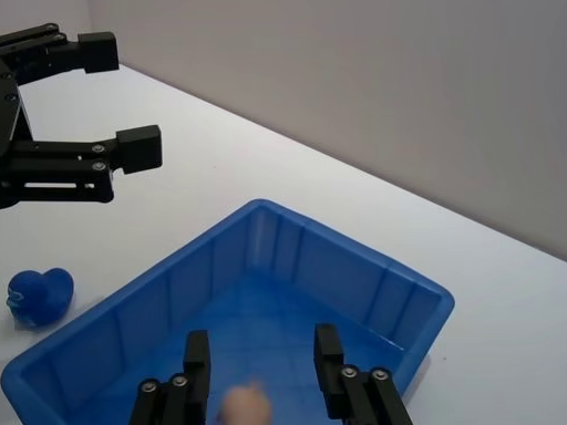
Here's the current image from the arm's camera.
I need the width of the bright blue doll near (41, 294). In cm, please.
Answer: roughly 4.8cm
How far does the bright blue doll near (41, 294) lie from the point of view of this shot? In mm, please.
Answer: The camera is 334mm from the bright blue doll near (41, 294).
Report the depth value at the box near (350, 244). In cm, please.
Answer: Approximately 34.7cm.
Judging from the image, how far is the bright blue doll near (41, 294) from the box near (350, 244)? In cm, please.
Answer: approx 24.4cm
